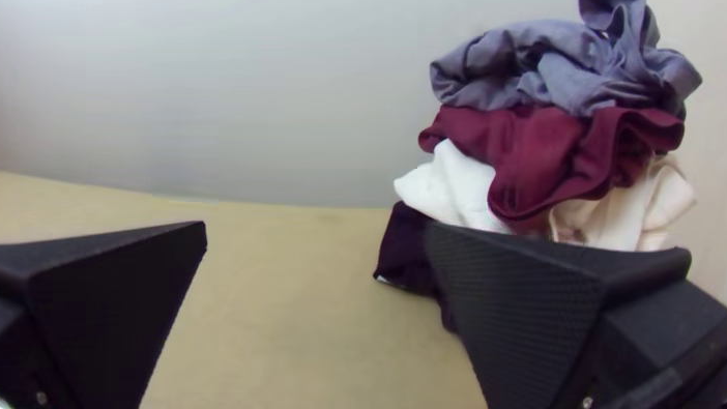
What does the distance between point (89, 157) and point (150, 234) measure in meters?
0.877

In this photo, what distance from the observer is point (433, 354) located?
280 millimetres

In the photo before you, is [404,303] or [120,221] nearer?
[404,303]

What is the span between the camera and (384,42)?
1.957 ft

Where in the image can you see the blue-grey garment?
[561, 69]

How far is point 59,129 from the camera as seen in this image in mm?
662

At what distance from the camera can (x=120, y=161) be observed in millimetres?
684

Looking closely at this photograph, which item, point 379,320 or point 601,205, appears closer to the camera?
point 601,205

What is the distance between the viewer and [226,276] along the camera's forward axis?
37.2cm

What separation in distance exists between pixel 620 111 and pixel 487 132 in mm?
112

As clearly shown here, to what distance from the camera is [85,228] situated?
0.417m

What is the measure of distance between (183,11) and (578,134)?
2.354 feet

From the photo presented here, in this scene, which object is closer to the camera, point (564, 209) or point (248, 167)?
point (564, 209)

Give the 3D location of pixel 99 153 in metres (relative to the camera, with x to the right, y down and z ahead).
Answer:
(-0.630, -0.097, 0.680)

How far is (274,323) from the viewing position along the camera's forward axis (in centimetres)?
30.8

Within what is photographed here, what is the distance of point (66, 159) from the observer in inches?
27.10

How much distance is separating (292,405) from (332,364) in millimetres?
52

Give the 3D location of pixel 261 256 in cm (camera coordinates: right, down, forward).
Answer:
(-12.3, 6.6, 42.3)
